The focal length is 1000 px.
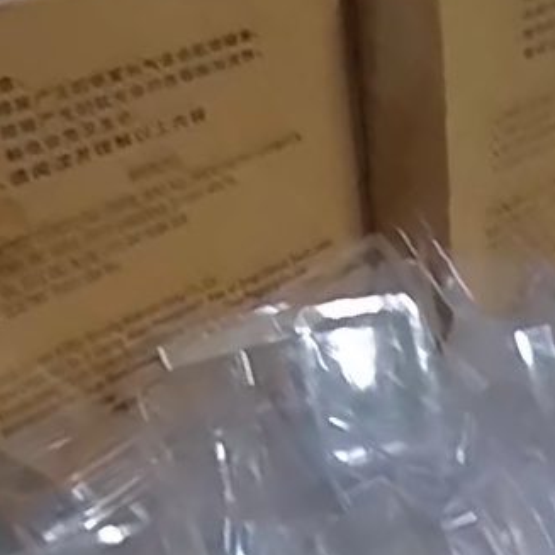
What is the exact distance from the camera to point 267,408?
1.795ft

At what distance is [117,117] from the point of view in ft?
1.673

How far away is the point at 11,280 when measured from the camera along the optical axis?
0.510 meters

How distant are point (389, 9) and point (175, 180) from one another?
0.153 metres

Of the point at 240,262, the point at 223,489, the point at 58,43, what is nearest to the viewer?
the point at 58,43

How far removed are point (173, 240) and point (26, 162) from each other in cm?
10.2

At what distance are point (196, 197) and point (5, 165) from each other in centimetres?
11.3

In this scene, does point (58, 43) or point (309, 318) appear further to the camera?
point (309, 318)

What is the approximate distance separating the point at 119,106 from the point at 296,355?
0.538ft

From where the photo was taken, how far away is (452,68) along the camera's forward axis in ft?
1.805

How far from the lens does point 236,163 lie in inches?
22.17

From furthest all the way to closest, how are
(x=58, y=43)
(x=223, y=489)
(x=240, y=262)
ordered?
(x=240, y=262) > (x=223, y=489) > (x=58, y=43)

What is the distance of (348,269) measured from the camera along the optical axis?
2.057ft

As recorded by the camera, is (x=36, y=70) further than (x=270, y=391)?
No

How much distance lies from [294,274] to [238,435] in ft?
0.386

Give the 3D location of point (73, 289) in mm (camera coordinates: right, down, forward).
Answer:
(-106, 6, 534)

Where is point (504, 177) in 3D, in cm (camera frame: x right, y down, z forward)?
(14.2, -6.3, 62.0)

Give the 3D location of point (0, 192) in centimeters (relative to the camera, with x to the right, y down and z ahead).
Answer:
(-13.3, -4.1, 48.8)

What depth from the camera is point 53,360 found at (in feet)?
1.773

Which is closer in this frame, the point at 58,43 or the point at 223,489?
the point at 58,43

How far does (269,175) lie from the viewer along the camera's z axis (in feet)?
1.895

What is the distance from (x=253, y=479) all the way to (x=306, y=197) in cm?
16.6

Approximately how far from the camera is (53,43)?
1.577ft
